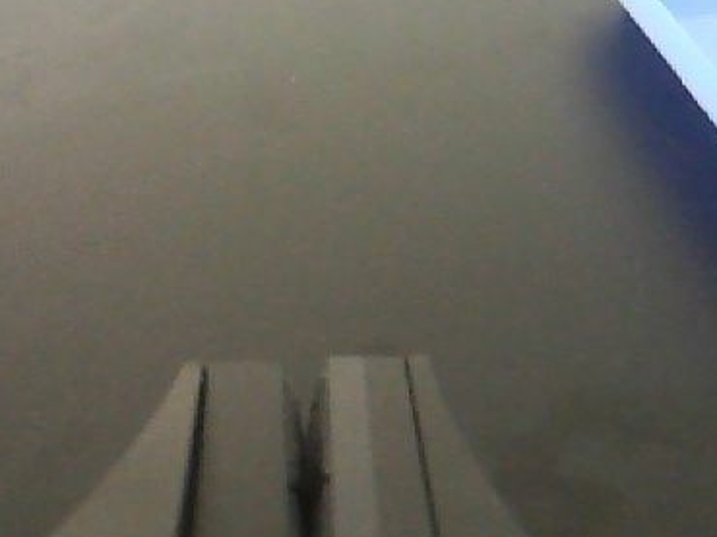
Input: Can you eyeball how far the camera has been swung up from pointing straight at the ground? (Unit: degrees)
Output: 49
